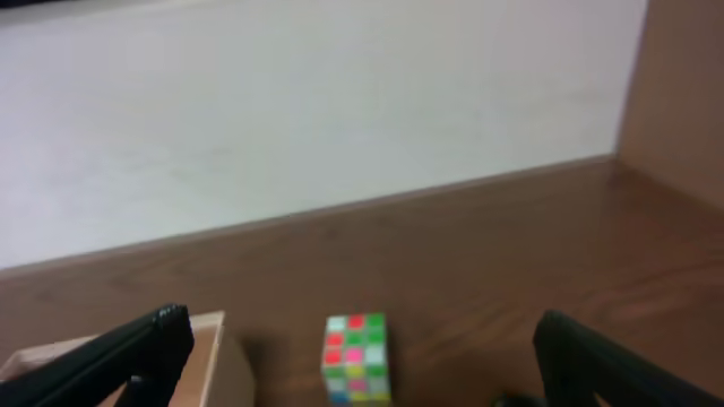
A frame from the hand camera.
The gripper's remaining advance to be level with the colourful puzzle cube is 18 cm.
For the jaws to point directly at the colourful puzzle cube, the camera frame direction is down.
